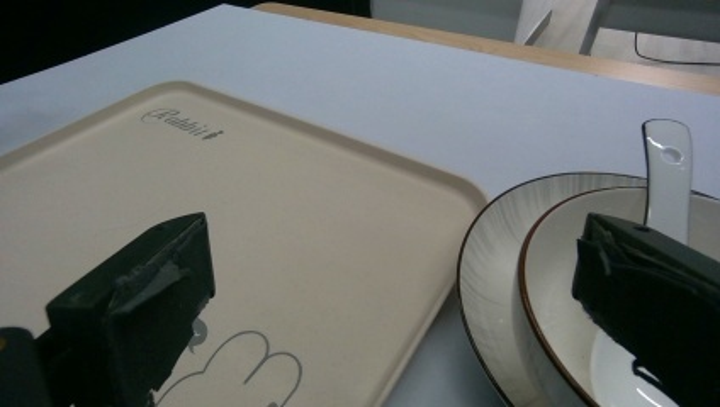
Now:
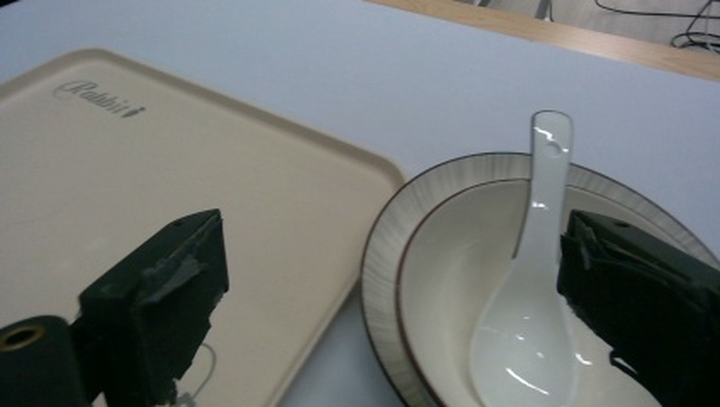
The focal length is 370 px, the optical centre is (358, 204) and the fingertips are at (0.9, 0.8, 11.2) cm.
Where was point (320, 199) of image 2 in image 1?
[398, 217]
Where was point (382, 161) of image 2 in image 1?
[460, 182]
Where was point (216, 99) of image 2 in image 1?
[290, 123]
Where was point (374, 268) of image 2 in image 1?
[470, 283]
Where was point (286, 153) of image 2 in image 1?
[360, 173]
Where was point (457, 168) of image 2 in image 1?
[543, 186]
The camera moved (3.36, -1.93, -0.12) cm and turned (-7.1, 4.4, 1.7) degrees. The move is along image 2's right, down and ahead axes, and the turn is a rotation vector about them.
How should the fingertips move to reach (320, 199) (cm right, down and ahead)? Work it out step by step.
Match in image 1: (398, 217)
Lens distortion: small
With the camera's turn undone = (398, 217) rotated by (7.1, -4.4, -1.7) degrees = (369, 170)
Disparity in x = 369 − 320 = 49 px
Pixels from centre = 369 − 358 = 11 px
Depth = (focal length × move right − pixels from centre × move ahead) / disparity = (370 × 3.36 − 11 × (-0.12)) / 49 = (1243.2 − (-1.32)) / 49 = 1244.52 / 49 = 25.4 cm
Right of the camera = (x − centre x) × depth / focal length = (320 − 358) × 25.4 / 370 = -2.6 cm
Down from the camera = (y − centre y) × depth / focal length = (199 − 204) × 25.4 / 370 = -0.3 cm
Offset = (right, down, depth) − fingertips = (-2.6, -0.3, 25.4) − (0.9, 0.8, 11.2) = (-3.5, -1.1, 14.2) cm
Is that point where the fingertips would close? no
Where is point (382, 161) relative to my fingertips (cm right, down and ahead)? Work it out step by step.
Match in image 1: (460, 182)
Lens distortion: small
With the camera's turn undone = (460, 182) rotated by (7.1, -4.4, -1.7) degrees = (430, 134)
Disparity in x = 430 − 382 = 48 px
Pixels from centre = 430 − 358 = 72 px
Depth = (focal length × move right − pixels from centre × move ahead) / disparity = (370 × 3.36 − 72 × (-0.12)) / 48 = (1243.2 − (-8.64)) / 48 = 1251.84 / 48 = 26.1 cm
Right of the camera = (x − centre x) × depth / focal length = (382 − 358) × 26.1 / 370 = 1.7 cm
Down from the camera = (y − centre y) × depth / focal length = (161 − 204) × 26.1 / 370 = -3.0 cm
Offset = (right, down, depth) − fingertips = (1.7, -3.0, 26.1) − (0.9, 0.8, 11.2) = (0.8, -3.8, 14.9) cm
Is that point where the fingertips would close? no
